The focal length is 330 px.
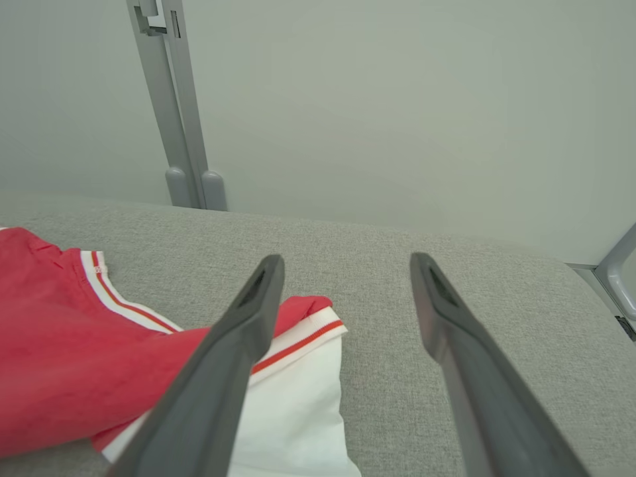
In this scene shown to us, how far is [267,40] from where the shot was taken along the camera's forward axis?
49.0cm

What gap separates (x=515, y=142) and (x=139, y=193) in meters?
0.75

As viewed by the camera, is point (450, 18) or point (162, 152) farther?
point (162, 152)

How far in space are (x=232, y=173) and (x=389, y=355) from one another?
51.3cm

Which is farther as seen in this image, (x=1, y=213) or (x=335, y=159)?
(x=335, y=159)

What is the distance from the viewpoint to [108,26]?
0.49 metres

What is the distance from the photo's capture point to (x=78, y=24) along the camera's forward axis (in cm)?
49.2

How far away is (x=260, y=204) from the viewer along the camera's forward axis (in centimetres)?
69.6

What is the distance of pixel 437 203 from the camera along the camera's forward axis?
2.198 feet

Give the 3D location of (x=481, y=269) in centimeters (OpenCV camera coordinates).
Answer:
(16.7, 3.2, 32.5)

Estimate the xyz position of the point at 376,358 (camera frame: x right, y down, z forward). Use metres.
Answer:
(0.042, 0.087, 0.233)

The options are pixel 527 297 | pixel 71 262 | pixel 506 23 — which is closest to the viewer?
pixel 71 262

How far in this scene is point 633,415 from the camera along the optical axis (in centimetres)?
22.1

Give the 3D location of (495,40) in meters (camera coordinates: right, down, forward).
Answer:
(0.269, -0.301, 0.471)

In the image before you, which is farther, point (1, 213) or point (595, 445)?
point (1, 213)

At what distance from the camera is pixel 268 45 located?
1.624ft

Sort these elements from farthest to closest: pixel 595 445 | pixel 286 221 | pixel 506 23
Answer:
pixel 506 23 > pixel 286 221 > pixel 595 445

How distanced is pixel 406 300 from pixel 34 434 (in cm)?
24.8

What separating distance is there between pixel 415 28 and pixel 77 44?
20.60 inches

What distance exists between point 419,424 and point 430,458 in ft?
0.06

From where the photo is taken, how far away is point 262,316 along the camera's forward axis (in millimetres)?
85

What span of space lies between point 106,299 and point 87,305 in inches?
0.46

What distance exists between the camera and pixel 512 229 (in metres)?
0.71
